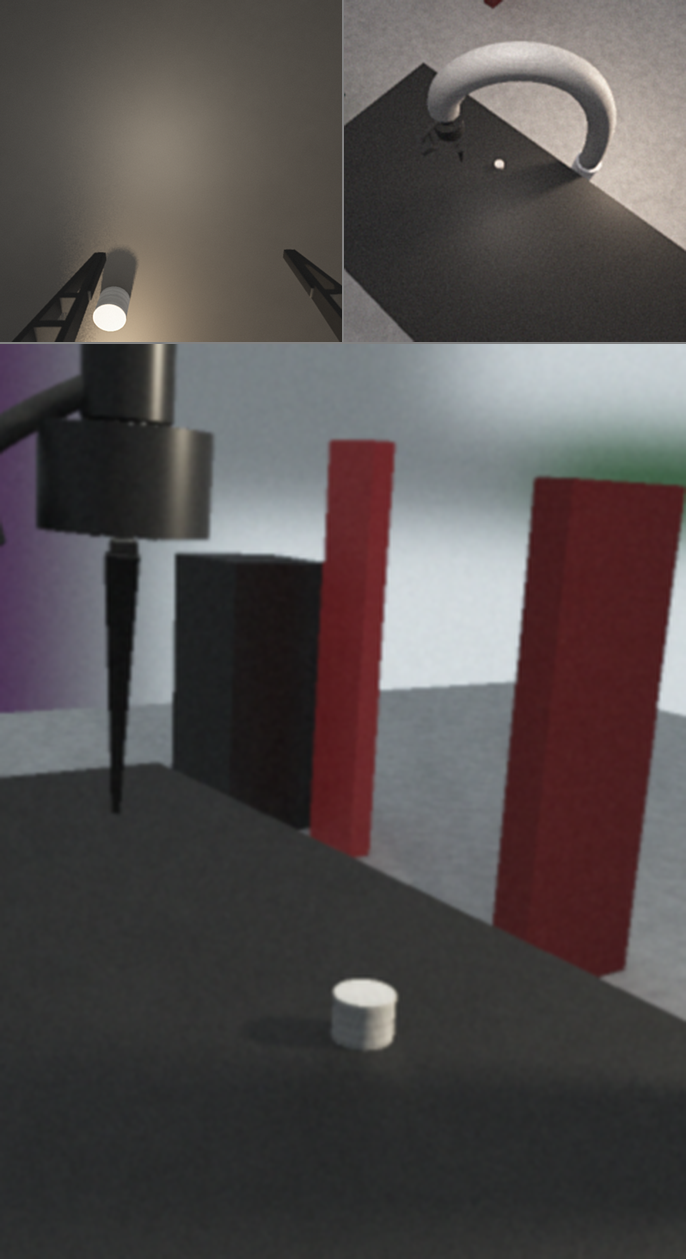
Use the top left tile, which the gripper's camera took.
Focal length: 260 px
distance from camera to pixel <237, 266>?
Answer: around 9.5 inches
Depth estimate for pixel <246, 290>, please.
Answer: around 9.8 inches
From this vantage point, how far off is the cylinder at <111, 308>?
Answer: around 9.0 inches
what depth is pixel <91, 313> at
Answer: around 10.1 inches
